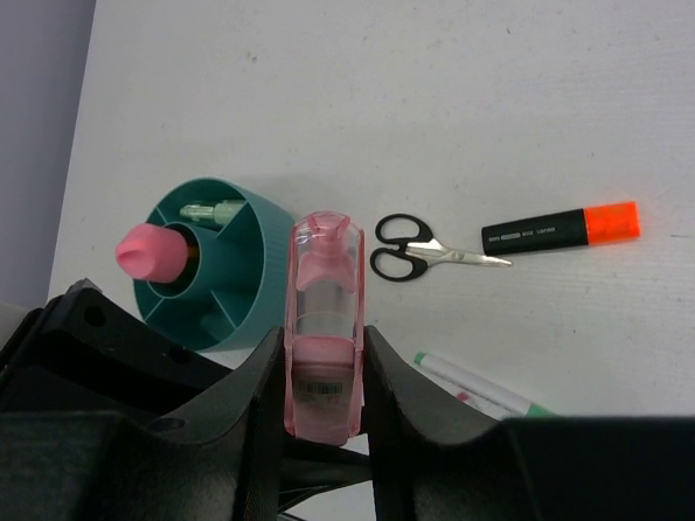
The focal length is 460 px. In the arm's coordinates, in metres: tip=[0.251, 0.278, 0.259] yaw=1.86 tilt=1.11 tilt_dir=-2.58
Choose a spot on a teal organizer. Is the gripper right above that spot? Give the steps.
Teal organizer: at (249, 317)
Where the gripper would land: (326, 326)
Error right in the image: about -0.150 m
Error up in the image: about 0.015 m
Image right, in the arm's axes = (cos(yaw), sin(yaw)) = (cos(1.86), sin(1.86)) = (-0.285, 0.958)
Image up, in the arm's axes = (-sin(yaw), cos(yaw)) = (-0.958, -0.285)
Move = error right * image right + error up * image up = -0.150 * (-0.285, 0.958) + 0.015 * (-0.958, -0.285) = (0.028, -0.148) m
New position = tip + move = (0.251, 0.278) + (0.028, -0.148) = (0.279, 0.130) m
Distance to move = sqrt(0.028^2 + (-0.148)^2) = 0.151 m
Lined up (within 0.02 m)? 0.151 >= 0.02, so no
